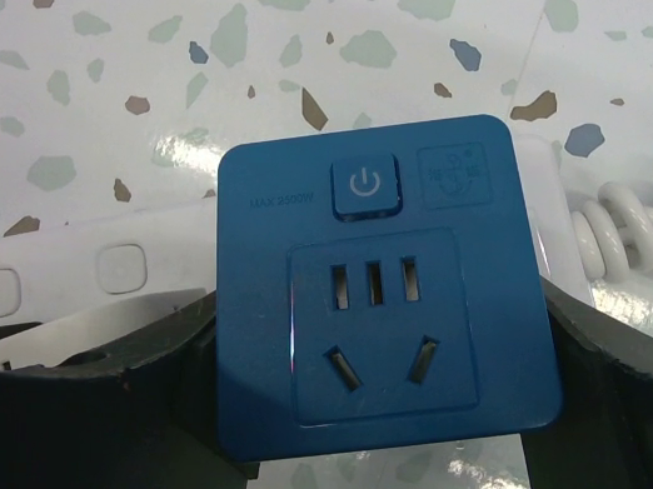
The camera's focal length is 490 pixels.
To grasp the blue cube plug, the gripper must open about 59 millimeters.
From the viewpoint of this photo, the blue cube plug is 89 millimeters away.
